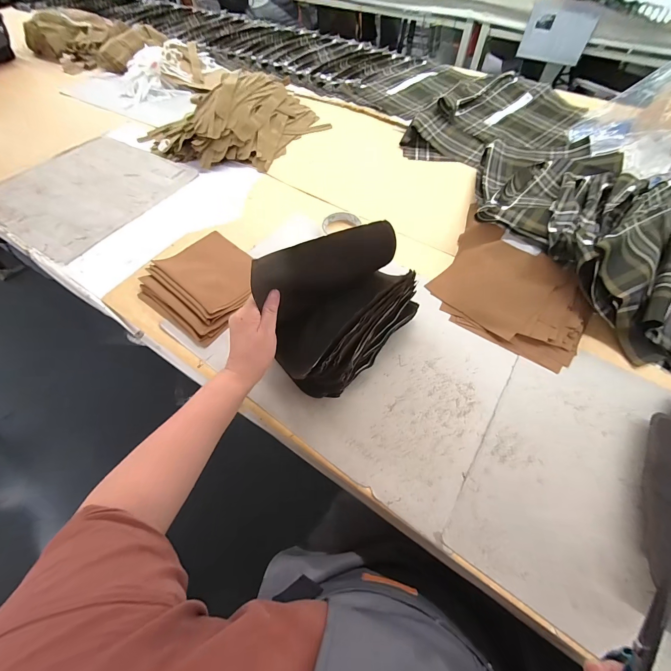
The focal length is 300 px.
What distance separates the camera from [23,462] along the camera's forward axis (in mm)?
1135

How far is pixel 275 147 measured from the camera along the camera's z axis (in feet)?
2.516

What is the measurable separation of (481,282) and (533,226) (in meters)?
0.126

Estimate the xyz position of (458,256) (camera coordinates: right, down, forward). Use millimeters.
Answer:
(232, -148, 573)

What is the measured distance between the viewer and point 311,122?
2.792ft

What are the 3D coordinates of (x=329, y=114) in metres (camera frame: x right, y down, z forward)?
(-0.018, -0.630, 0.865)

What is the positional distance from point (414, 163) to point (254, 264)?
23.75 inches

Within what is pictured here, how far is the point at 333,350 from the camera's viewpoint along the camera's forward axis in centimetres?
38.5

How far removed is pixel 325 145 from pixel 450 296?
550 millimetres

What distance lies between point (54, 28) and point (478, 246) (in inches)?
70.02

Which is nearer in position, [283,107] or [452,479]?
[452,479]

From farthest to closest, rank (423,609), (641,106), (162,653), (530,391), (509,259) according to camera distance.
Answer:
(641,106) → (509,259) → (530,391) → (423,609) → (162,653)

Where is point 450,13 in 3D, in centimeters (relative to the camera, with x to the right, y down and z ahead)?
(64.1, -179.4, 169.1)

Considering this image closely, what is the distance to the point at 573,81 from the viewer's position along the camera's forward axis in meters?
1.653

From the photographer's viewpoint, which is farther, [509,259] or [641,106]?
[641,106]

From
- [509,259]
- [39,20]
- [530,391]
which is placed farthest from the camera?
[39,20]

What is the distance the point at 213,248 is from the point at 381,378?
41.0 centimetres

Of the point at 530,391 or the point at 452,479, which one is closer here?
the point at 452,479

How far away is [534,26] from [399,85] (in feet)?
3.997

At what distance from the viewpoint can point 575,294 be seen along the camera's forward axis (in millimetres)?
492

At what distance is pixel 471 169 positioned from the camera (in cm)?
71.4

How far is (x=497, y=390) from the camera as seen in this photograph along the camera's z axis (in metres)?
0.451

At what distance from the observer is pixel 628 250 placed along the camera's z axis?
48.9 cm
